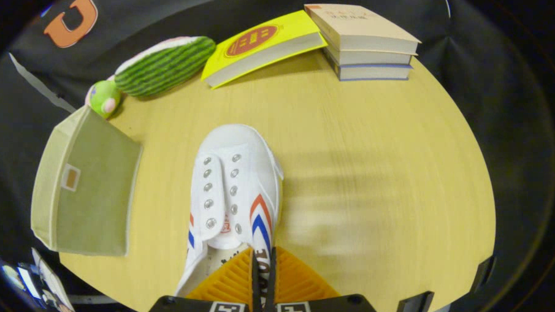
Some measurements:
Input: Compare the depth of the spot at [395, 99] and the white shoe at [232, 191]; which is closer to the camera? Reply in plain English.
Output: Closer: the white shoe at [232, 191]
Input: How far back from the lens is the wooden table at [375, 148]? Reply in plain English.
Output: About 11.4 inches.
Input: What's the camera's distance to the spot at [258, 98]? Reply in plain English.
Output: Estimated at 14.8 inches.
